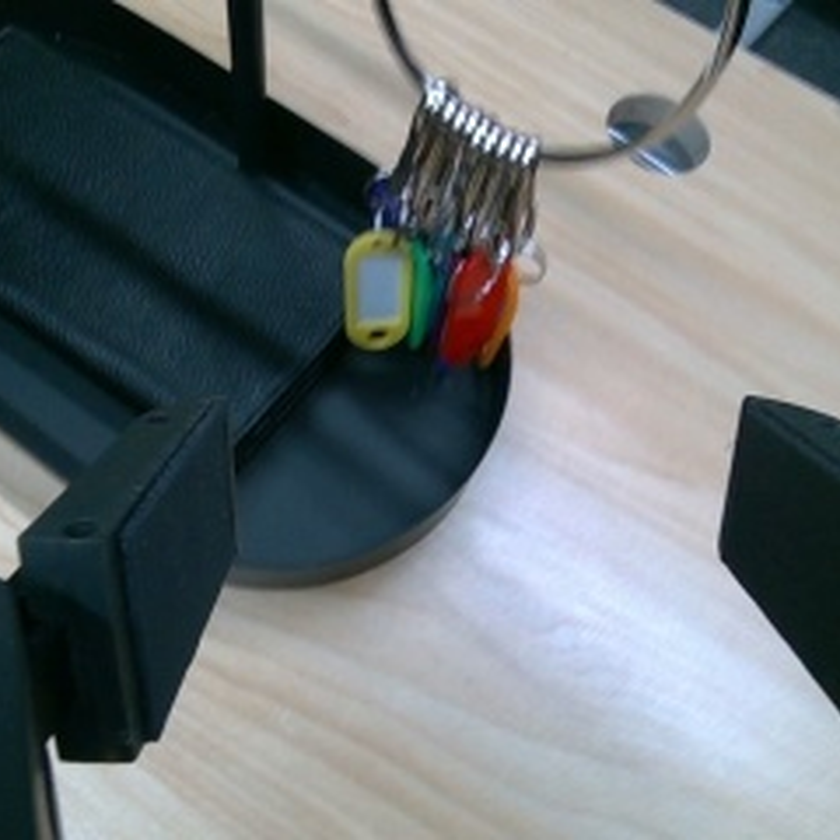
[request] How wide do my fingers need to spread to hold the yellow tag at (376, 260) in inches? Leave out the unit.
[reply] 0.9
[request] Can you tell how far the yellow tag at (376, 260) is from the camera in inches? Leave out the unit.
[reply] 9.5
